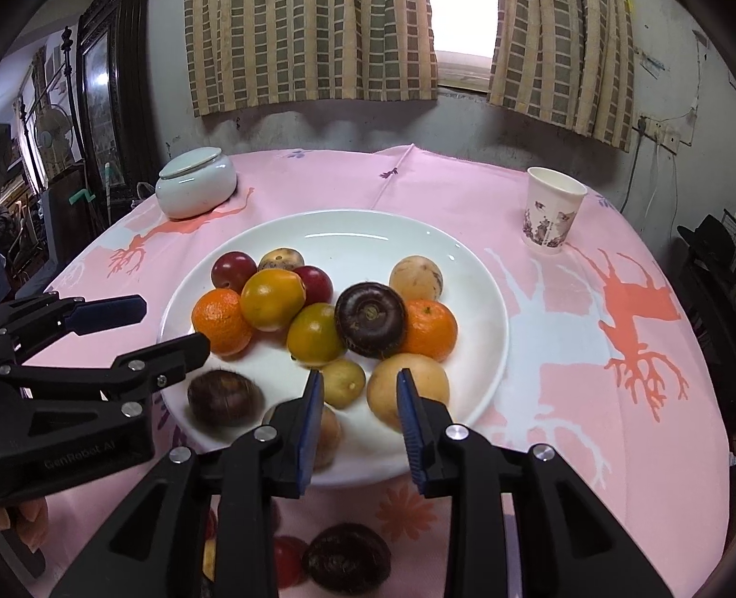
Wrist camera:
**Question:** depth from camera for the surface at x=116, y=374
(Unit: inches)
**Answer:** Approximately 2.8 inches

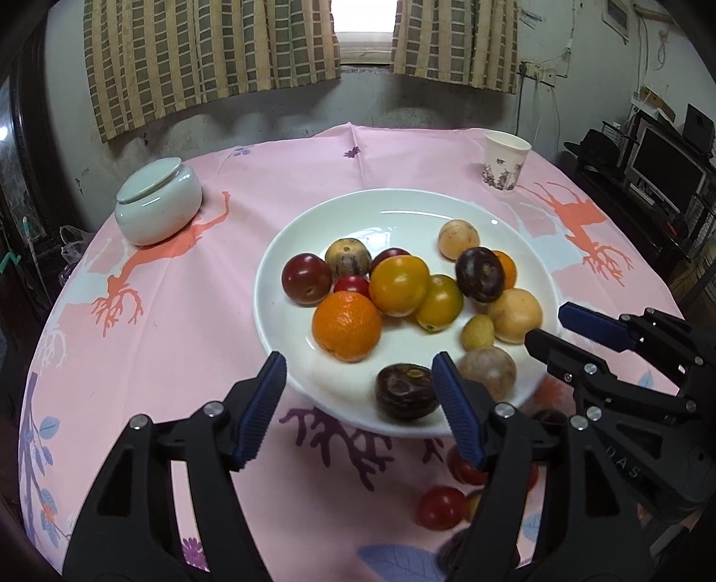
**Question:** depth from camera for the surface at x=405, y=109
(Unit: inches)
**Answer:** Approximately 32.6 inches

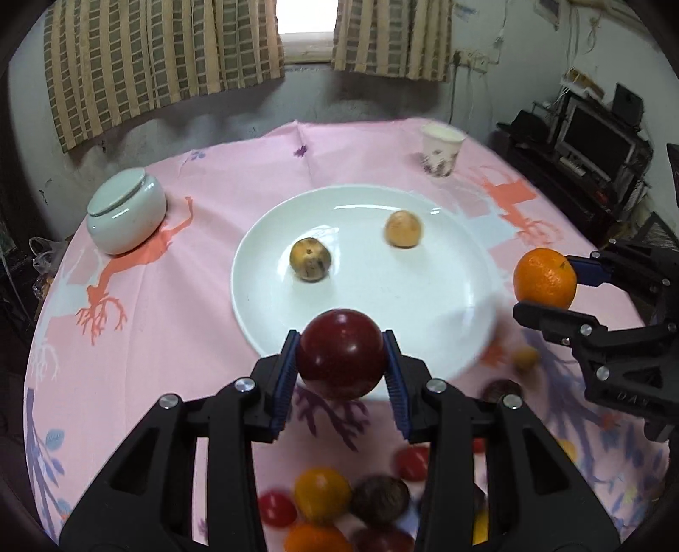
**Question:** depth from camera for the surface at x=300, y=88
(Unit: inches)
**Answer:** Approximately 30.1 inches

